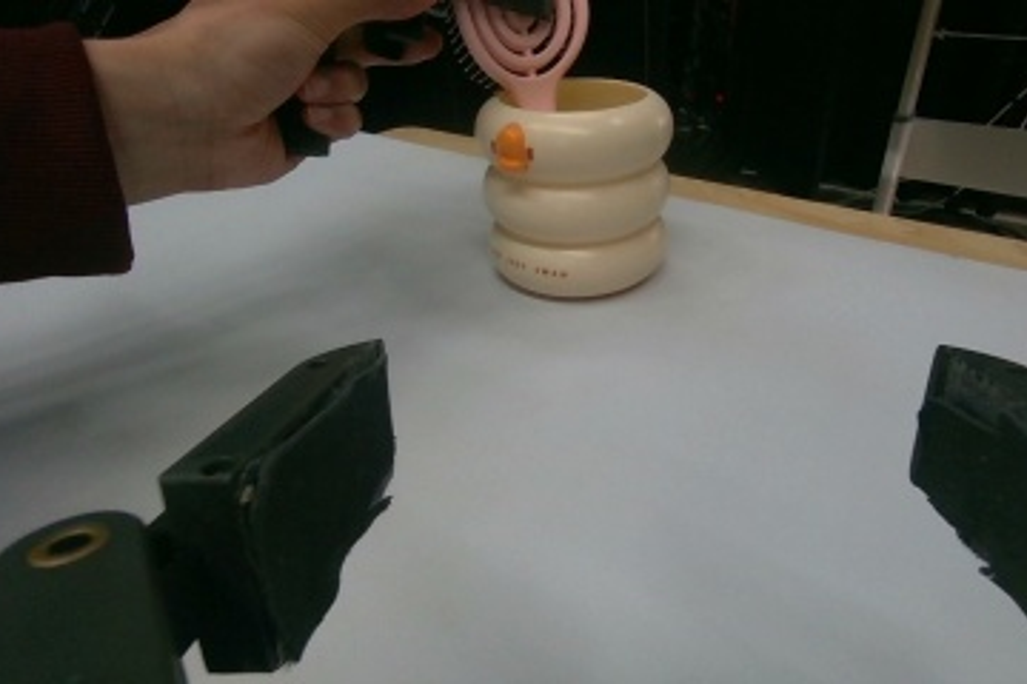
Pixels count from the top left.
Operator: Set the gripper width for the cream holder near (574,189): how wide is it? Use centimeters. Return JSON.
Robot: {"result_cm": 10}
